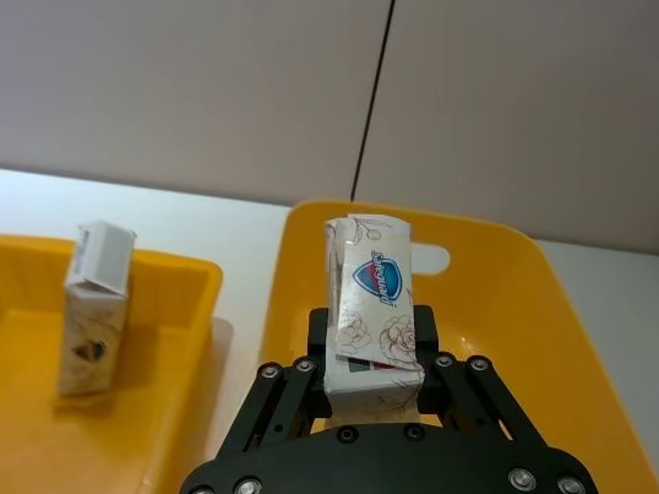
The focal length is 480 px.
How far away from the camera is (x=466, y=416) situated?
13.6cm

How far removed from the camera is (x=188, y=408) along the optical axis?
0.301 meters

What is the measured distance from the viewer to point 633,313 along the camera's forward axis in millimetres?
524

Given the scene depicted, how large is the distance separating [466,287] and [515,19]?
24.5 cm

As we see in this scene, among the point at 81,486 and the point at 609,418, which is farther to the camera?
the point at 81,486

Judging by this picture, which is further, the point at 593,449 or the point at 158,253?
the point at 158,253

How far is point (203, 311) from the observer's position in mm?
331

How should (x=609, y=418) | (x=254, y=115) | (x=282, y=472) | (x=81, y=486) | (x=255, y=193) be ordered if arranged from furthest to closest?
(x=255, y=193) → (x=254, y=115) → (x=81, y=486) → (x=609, y=418) → (x=282, y=472)

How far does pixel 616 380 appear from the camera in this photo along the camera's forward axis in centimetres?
44.6

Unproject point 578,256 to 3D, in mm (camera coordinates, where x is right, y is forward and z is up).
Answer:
(312, 585, -12)

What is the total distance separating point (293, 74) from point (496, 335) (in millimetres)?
308

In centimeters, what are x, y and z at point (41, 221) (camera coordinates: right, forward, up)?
(-27.7, 47.3, 2.5)

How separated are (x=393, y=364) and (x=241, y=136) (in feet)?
1.350

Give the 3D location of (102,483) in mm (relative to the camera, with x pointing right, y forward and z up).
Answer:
(-141, 303, -147)

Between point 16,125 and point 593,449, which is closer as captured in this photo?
point 593,449

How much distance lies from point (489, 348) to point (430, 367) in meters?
0.285

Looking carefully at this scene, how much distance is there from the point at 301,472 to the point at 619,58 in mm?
483

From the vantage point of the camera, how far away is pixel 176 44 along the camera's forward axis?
448mm

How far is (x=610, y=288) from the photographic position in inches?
21.60

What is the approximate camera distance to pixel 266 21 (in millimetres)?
435

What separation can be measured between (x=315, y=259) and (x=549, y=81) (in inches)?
11.35

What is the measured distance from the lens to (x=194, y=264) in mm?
364

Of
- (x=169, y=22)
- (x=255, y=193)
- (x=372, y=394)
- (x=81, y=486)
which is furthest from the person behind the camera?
(x=255, y=193)
